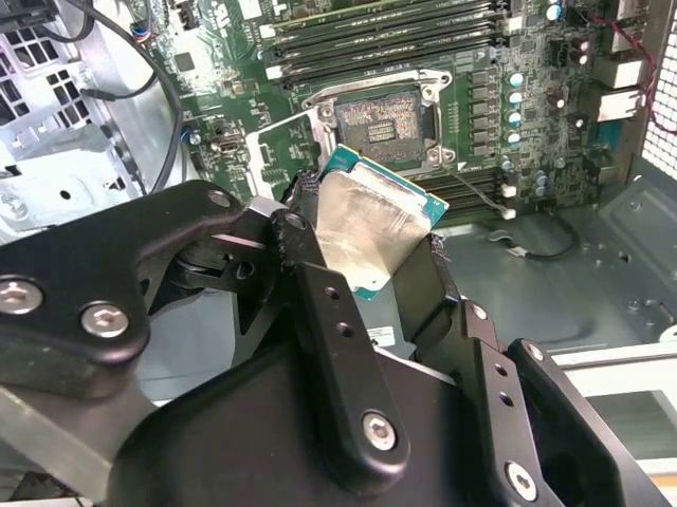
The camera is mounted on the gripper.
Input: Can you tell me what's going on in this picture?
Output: A black gripper is holding a processor with a silvery metal top near an open socket on a green motherboard inside a computer case.
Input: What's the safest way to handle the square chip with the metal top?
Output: Hold it by its edges and avoid touching the contacts on its underside.
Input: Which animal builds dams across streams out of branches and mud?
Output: The beaver
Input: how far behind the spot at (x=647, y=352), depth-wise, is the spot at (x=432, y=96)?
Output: 2.6in
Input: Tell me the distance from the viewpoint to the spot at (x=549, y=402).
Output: 3.8in
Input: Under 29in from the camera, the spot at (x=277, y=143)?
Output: yes
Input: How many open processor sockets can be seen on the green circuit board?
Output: Just one
